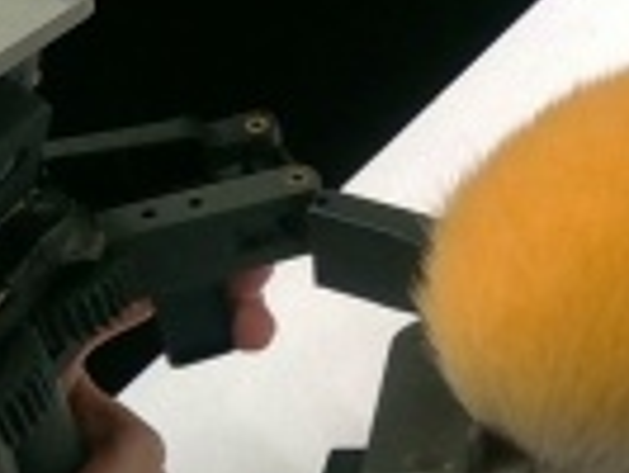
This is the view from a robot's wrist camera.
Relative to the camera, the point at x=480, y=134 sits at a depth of 0.477 m.
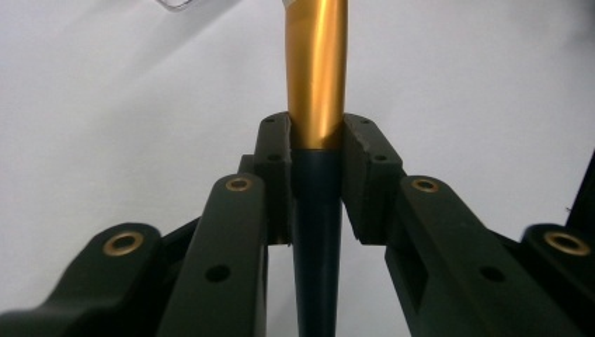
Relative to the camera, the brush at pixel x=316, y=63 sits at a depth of 0.089 m.
